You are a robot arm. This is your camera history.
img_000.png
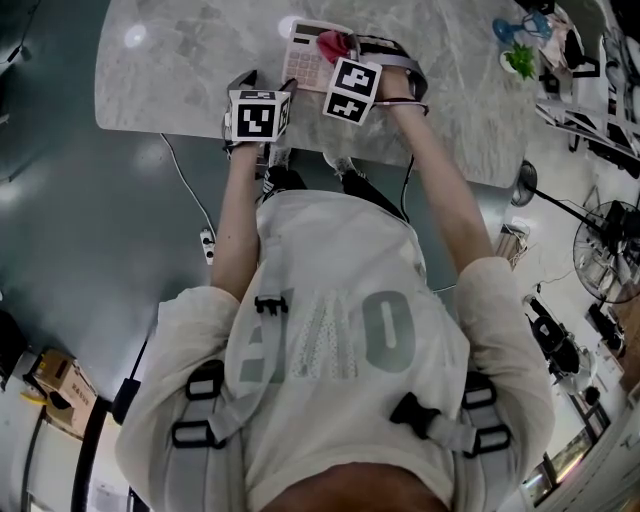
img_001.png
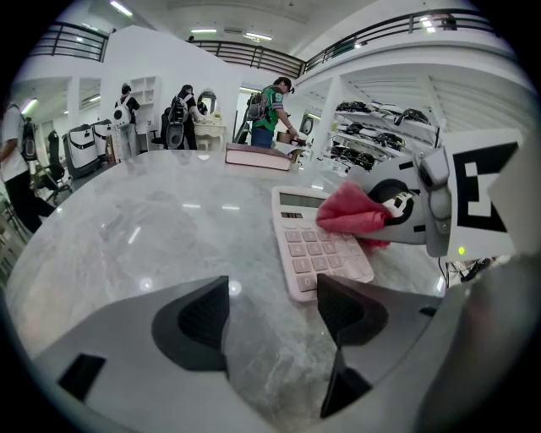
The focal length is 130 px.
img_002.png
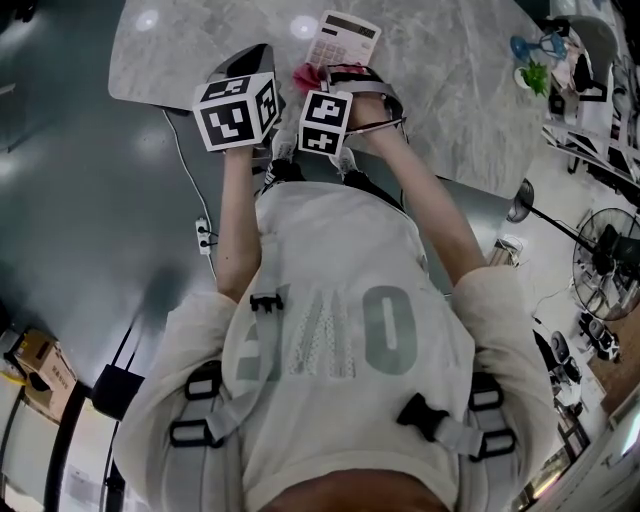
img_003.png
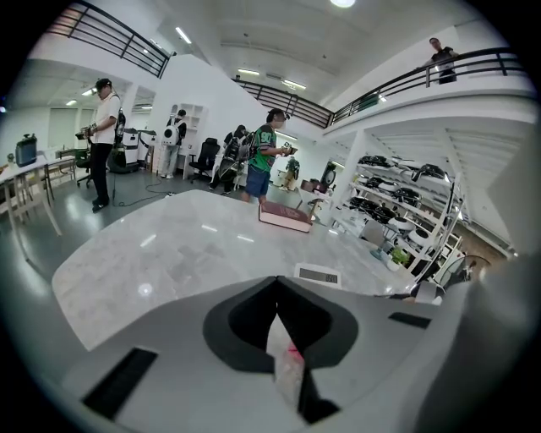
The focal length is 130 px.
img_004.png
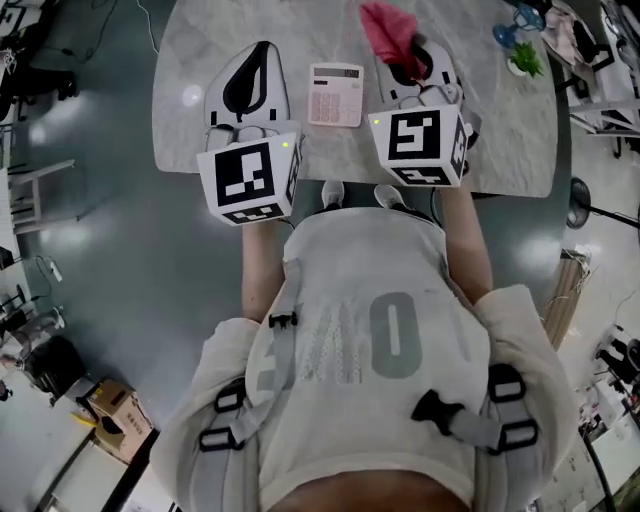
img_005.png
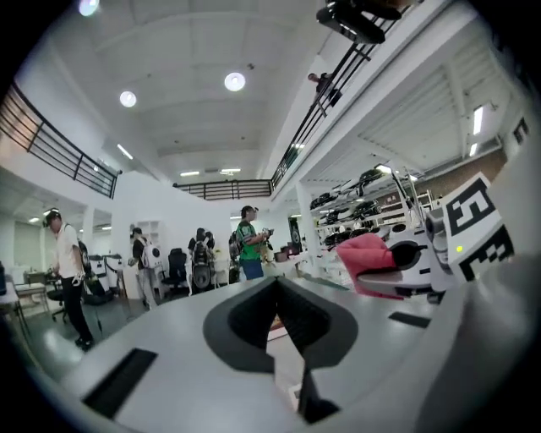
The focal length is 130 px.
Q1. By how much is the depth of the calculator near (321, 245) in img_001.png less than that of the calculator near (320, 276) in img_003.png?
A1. 11.2 cm

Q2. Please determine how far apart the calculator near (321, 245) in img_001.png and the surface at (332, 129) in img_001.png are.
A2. about 287.0 cm

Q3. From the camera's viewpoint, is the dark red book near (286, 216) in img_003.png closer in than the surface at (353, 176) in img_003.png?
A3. yes

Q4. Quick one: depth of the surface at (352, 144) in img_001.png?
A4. about 205.1 cm

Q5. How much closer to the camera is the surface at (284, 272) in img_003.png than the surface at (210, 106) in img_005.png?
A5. 293.3 cm

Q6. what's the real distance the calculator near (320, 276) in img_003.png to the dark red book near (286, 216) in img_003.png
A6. about 28.0 cm

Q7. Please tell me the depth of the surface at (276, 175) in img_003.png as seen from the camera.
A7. about 534.2 cm

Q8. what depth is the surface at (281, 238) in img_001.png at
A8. about 13.9 cm

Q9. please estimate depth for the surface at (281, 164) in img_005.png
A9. about 429.9 cm

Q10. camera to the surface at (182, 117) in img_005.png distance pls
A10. about 328.4 cm

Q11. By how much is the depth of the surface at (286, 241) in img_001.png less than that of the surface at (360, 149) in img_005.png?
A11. 211.4 cm

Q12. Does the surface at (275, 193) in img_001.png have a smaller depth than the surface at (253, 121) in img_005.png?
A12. yes

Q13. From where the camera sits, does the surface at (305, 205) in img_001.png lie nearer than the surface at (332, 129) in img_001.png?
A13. yes

